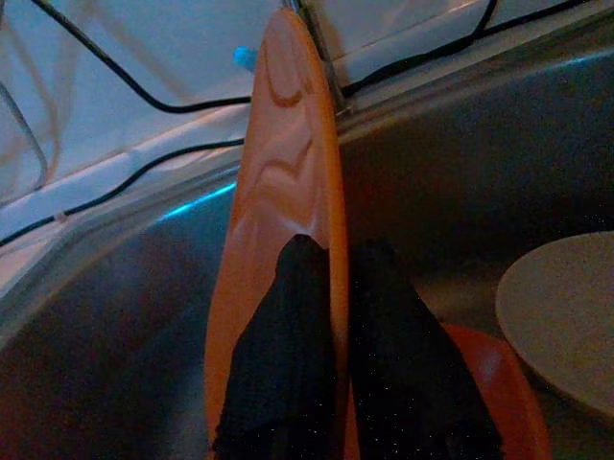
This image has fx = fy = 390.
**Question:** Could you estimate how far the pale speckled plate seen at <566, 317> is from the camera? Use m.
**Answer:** Approx. 0.273 m.

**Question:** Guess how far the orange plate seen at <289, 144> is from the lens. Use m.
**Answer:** Approx. 0.137 m.

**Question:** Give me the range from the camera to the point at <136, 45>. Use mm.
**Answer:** Approx. 343 mm.

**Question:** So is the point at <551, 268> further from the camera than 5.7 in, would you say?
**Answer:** Yes.

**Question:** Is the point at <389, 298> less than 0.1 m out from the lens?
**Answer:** Yes.

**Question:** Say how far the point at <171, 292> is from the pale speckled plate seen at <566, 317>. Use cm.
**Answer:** Approx. 30.4 cm.

